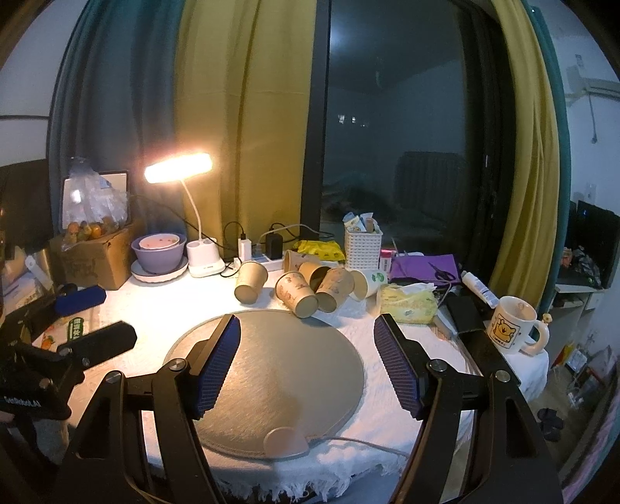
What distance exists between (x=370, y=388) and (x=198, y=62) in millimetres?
788

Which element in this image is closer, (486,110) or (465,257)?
(486,110)

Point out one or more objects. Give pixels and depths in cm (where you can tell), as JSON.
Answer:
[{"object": "yellow-green tissue pack", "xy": [407, 304], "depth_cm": 43.5}, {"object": "lit white desk lamp", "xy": [180, 169], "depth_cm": 44.3}, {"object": "brown paper cups", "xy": [302, 287], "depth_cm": 46.4}, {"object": "white woven basket", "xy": [362, 242], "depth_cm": 65.1}, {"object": "cardboard box", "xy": [93, 260]}, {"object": "white plate", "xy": [159, 278], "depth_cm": 52.7}]

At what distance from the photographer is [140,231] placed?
60.4 cm

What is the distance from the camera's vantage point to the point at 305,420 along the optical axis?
0.816ft

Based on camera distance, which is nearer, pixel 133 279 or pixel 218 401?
pixel 218 401

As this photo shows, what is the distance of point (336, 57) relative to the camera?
2.004 ft

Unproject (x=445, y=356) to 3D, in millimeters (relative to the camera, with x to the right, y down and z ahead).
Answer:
(247, 182, 346)

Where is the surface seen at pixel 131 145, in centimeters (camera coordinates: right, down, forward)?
(-53.2, -32.9, 52.3)

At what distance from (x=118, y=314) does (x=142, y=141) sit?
49.8cm

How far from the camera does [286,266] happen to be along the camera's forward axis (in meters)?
0.660

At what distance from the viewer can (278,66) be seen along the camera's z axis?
474 millimetres

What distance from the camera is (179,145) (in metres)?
0.516

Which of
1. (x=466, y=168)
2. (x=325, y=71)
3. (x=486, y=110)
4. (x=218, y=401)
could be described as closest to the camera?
(x=218, y=401)

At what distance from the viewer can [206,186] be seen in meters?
0.583

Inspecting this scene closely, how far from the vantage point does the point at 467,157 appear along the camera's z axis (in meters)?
0.916

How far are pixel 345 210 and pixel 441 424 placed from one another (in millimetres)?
802

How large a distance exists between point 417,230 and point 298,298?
2.477ft
